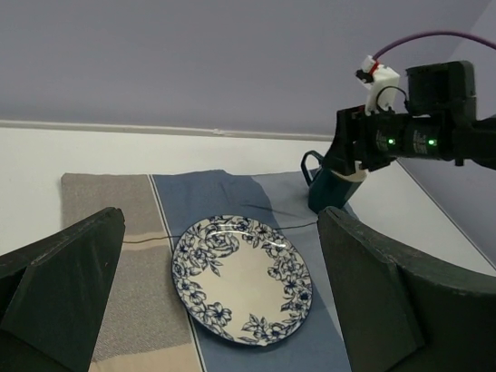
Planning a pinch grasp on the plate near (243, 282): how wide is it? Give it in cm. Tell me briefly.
The plate near (243, 282) has a width of 21.1 cm.
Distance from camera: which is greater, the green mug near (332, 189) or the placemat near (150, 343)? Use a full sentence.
Looking at the green mug near (332, 189) and the placemat near (150, 343), the one further back is the green mug.
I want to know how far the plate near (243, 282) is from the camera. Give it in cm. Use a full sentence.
Measured from the camera, the plate near (243, 282) is 52.3 cm away.
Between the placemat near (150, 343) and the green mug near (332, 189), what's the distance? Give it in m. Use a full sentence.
The green mug near (332, 189) lies at a distance from the placemat near (150, 343) of about 0.397 m.
